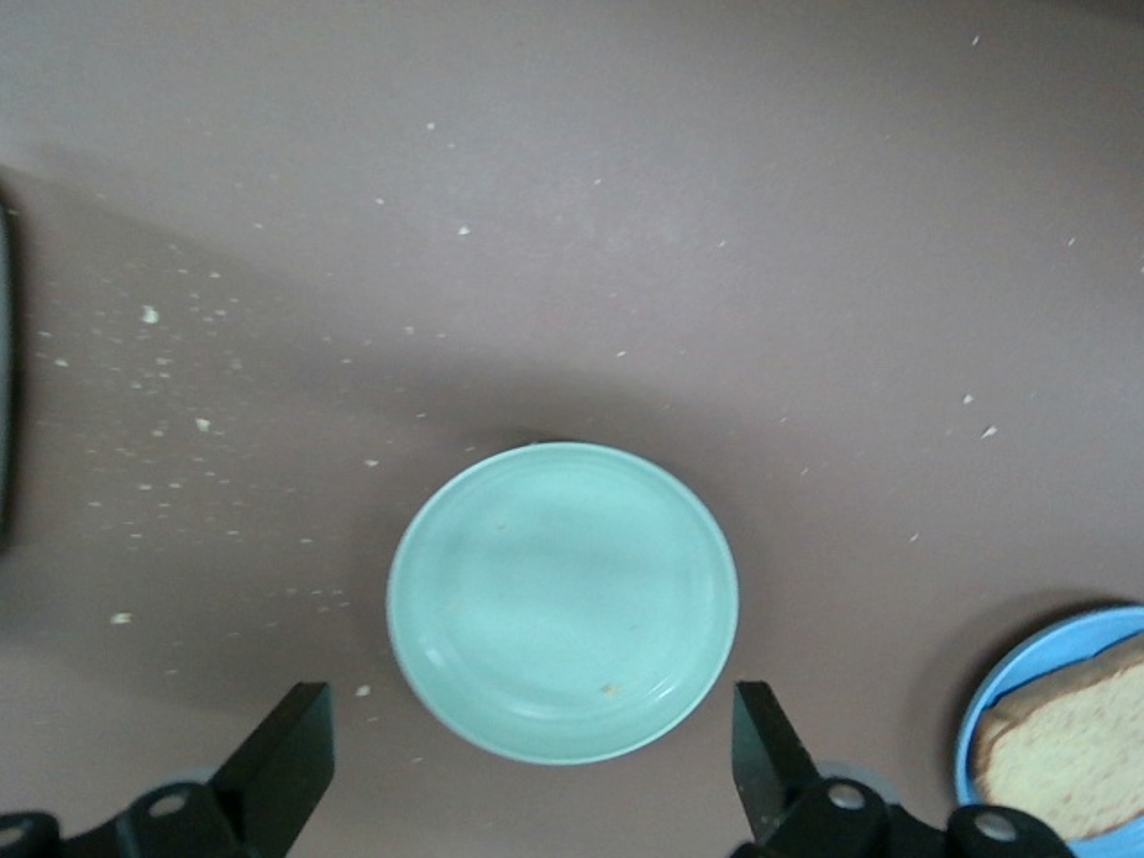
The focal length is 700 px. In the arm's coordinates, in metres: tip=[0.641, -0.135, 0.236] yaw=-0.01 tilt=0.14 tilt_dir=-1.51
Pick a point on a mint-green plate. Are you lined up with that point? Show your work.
Mint-green plate: pixel (562, 606)
Spot straight below the gripper: (555, 455)
Error right in the image ≈ 0.001 m
Error up in the image ≈ -0.097 m
Image right, in the arm's axes = (cos(yaw), sin(yaw)) = (cos(-0.01), sin(-0.01)) = (1.000, -0.010)
Image up, in the arm's axes = (-sin(yaw), cos(yaw)) = (0.010, 1.000)
Move = error right × image right + error up × image up = 0.001 × (1.000, -0.010) + (-0.097) × (0.010, 1.000) = (0.000, -0.097) m
New position = tip + move = (0.641, -0.135) + (0.000, -0.097) = (0.641, -0.232) m
Length of the move = √(0.000² + (-0.097)²) = 0.097 m
Lined up (within 0.02 m)? 0.097 ≥ 0.02, so no
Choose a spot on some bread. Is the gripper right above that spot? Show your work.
Bread: pixel (1059, 746)
Spot straight below the gripper: (555, 455)
Error right in the image ≈ 0.311 m
Error up in the image ≈ -0.194 m
Image right, in the arm's axes = (cos(yaw), sin(yaw)) = (cos(-0.01), sin(-0.01)) = (1.000, -0.010)
Image up, in the arm's axes = (-sin(yaw), cos(yaw)) = (0.010, 1.000)
Move = error right × image right + error up × image up = 0.311 × (1.000, -0.010) + (-0.194) × (0.010, 1.000) = (0.309, -0.197) m
New position = tip + move = (0.641, -0.135) + (0.309, -0.197) = (0.950, -0.332) m
Length of the move = √(0.309² + (-0.197)²) = 0.366 m
Lined up (within 0.02 m)? 0.366 ≥ 0.02, so no
